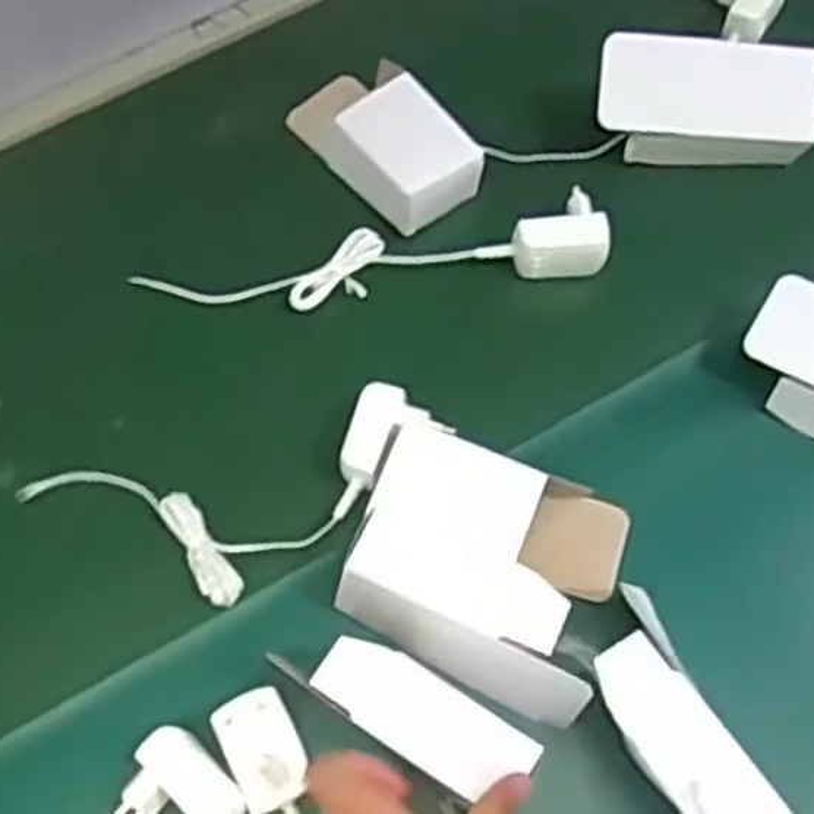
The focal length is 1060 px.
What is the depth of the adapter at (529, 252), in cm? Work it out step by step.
Edges: (171, 295), (605, 212)
Actual size ≈ 29.4 cm
Apparent size = √((605 - 171)² + (295 - 212)²) = 442 px
Distance from the camera = focal length × actual size / apparent size = 1060 × 29.4 / 442 = 70.5 cm
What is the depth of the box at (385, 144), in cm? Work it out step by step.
Edges: (329, 83), (455, 208)
Actual size ≈ 12.5 cm
Apparent size = √((455 - 329)² + (208 - 83)²) = 177 px
Distance from the camera = focal length × actual size / apparent size = 1060 × 12.5 / 177 = 74.9 cm
